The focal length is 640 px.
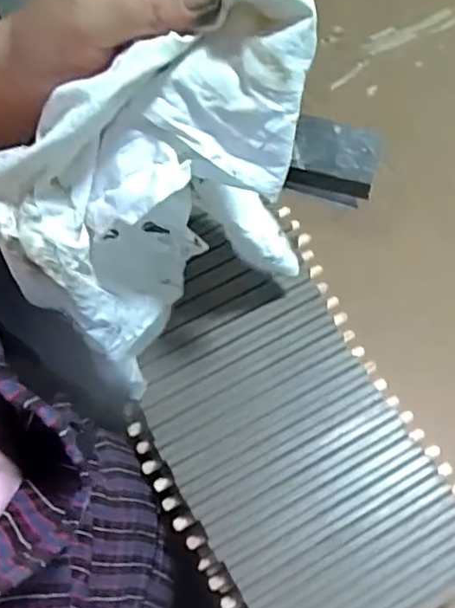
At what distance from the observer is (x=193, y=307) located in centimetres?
49.5

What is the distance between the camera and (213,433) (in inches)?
17.79

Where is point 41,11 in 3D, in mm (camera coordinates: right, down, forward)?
(-88, -138, 323)

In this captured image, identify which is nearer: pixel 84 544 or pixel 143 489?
pixel 84 544

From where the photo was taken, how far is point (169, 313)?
1.618 ft

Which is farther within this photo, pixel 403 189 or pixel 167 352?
pixel 403 189

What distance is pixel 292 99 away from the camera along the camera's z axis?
30.1cm

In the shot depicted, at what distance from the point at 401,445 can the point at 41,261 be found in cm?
26.5

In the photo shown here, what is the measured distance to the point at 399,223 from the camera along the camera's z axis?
25.37 inches

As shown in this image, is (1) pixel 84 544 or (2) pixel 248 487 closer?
(1) pixel 84 544

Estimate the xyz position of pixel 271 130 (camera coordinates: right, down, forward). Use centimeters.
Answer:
(2.1, -8.1, 30.8)

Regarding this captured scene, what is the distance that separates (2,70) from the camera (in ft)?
1.089

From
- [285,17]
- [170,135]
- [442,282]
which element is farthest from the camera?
[442,282]

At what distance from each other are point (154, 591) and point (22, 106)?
32.9 centimetres

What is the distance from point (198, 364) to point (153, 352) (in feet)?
0.115

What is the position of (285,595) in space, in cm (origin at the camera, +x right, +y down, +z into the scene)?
(3.7, 18.7, 39.8)

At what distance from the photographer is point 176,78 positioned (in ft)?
1.004

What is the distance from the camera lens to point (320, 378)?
0.462 metres

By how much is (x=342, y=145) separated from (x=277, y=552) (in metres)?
0.437

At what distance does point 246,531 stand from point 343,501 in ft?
0.224

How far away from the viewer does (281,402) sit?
0.459 metres

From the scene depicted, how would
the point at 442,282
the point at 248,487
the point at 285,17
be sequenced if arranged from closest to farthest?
the point at 285,17
the point at 248,487
the point at 442,282

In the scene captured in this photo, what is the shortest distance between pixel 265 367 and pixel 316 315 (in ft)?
0.186
